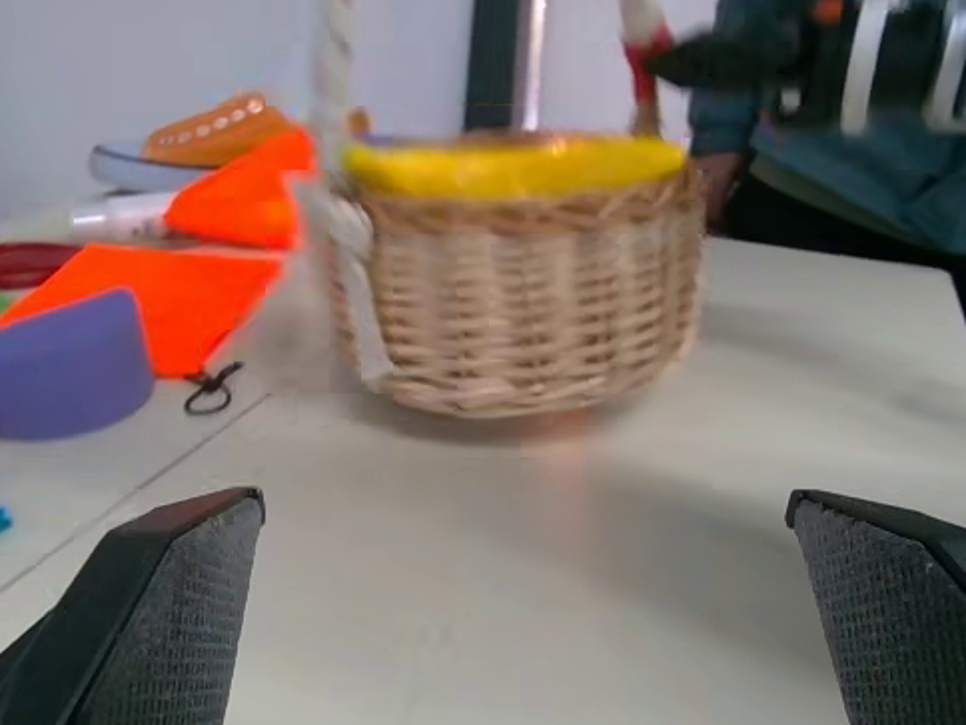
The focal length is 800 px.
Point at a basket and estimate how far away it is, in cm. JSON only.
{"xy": [539, 306], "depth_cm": 34.8}
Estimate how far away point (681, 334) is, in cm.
39.8
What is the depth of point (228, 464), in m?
0.379
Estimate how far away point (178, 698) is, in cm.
7.5
